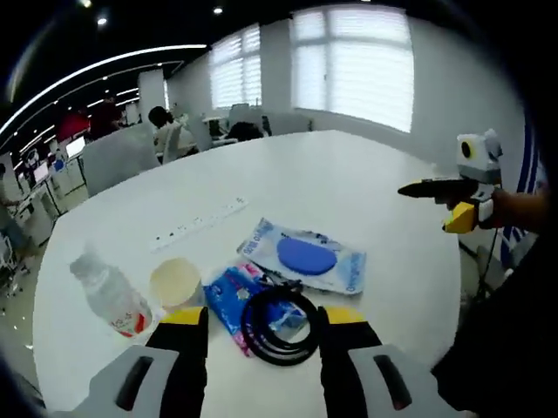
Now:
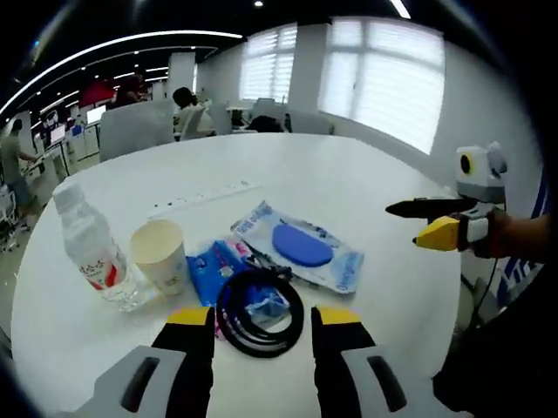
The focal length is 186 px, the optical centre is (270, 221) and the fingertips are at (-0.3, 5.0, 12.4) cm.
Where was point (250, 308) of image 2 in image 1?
[273, 325]
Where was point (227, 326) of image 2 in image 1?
[255, 344]
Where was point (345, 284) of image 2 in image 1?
[352, 285]
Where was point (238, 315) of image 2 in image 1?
[263, 333]
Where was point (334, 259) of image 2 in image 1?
[338, 263]
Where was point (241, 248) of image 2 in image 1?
[252, 269]
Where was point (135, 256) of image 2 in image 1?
[159, 299]
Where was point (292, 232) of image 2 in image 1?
[295, 244]
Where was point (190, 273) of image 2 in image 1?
[209, 301]
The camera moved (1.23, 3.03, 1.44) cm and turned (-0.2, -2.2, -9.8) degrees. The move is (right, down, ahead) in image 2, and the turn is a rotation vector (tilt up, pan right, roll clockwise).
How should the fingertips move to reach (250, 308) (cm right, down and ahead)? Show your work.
In image 1: (273, 325)
Lens distortion: too large to triangulate
Estimated depth: about 19.4 cm
Right of the camera: about -2.3 cm
Down from the camera: about 10.0 cm
Offset = (right, down, depth) - fingertips = (-2.3, 10.0, 19.4) - (-0.3, 5.0, 12.4) = (-2.0, 5.0, 7.0) cm
If I closed now, would that point be between the fingertips? no
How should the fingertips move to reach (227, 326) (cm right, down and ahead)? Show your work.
In image 1: (255, 344)
Lens distortion: significant, but it mostly cancels in the depth
Corrected for the turn = (255, 344) rotated by (0.2, 2.2, 9.8) degrees = (242, 339)
Shift in x = 242 - 227 = 15 px
Pixels from centre = 242 - 270 = -28 px
Depth = (focal length * move right - pixels from centre * move ahead) / shift = (186 * 1.23 - (-28) * 1.44) / 15 = (228.78 - (-40.32)) / 15 = 269.1 / 15 = 17.9 cm
Right of the camera: about -4.8 cm
Down from the camera: about 11.8 cm
Offset = (right, down, depth) - fingertips = (-4.8, 11.8, 17.9) - (-0.3, 5.0, 12.4) = (-4.5, 6.8, 5.5) cm
If I closed now, would that point be between the fingertips? no
